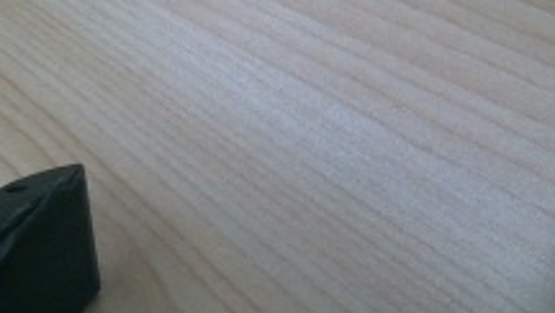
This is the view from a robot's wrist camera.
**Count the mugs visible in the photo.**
None.

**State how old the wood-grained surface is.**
Can't tell from the photo.

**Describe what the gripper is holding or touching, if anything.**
The gripper doesn't appear to be holding anything in view.

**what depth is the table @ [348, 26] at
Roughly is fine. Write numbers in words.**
one hundred twenty-one millimetres

